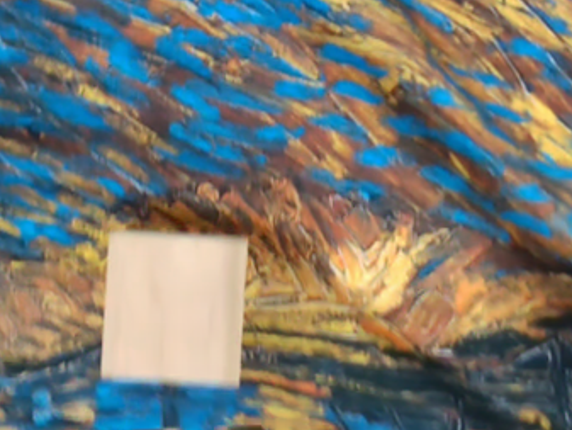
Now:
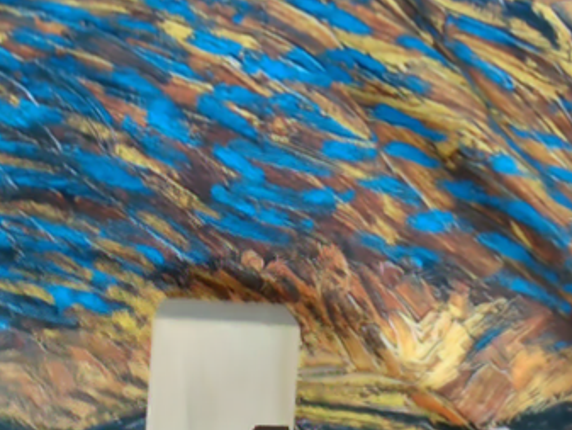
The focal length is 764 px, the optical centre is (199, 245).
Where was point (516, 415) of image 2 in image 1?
[459, 338]
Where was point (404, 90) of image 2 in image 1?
[348, 28]
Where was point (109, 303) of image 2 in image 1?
[72, 235]
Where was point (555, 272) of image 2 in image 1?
[492, 201]
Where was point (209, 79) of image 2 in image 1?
[167, 21]
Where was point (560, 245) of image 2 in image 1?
[496, 173]
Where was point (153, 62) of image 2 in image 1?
[114, 5]
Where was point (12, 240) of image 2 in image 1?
out of view
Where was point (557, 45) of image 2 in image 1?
out of view
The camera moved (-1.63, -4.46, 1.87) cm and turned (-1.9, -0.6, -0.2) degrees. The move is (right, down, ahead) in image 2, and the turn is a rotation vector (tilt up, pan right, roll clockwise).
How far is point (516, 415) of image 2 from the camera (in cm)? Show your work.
Match in image 1: (459, 338)
Lens distortion: small
Without the rotation = (459, 338) rotated by (1.9, 0.6, 0.2) degrees = (467, 314)
Shift in y = 314 − 415 = -101 px
Pixels from centre = 314 − 245 = 69 px
Depth = (focal length × move down − pixels from centre × move ahead) ÷ shift = (764 × (-4.46) − 69 × 1.87) ÷ (-101) = (-3407.44 − 129.03) ÷ (-101) = -3536.47 ÷ (-101) = 35.0 cm
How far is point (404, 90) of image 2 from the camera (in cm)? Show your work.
Match in image 1: (348, 28)
Lens distortion: small
Without the rotation = (348, 28) rotated by (1.9, 0.6, 0.2) degrees = (359, 0)
Shift in y = 0 − 90 = -90 px
Pixels from centre = 0 − 245 = -245 px
Depth = (focal length × move down − pixels from centre × move ahead) ÷ shift = (764 × (-4.46) − (-245) × 1.87) ÷ (-90) = (-3407.44 − (-458.15)) ÷ (-90) = -2949.29 ÷ (-90) = 32.8 cm
